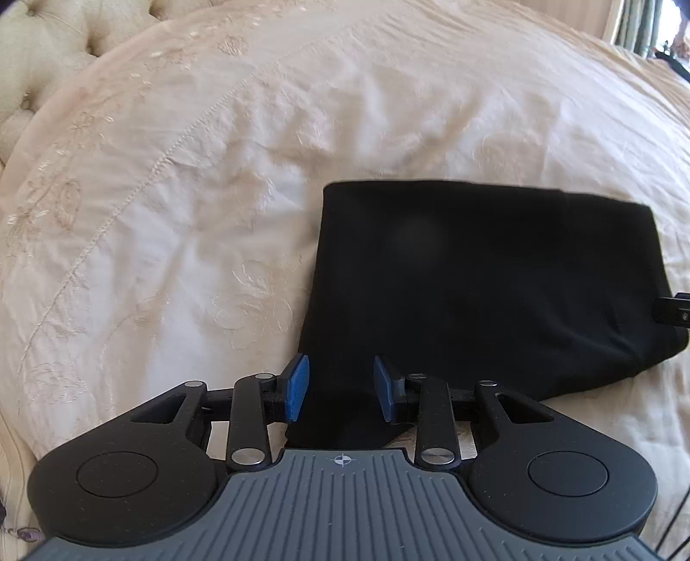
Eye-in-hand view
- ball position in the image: Can't see any ball.
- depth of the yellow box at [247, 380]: Not in frame.
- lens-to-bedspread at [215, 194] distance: 23.8 centimetres.
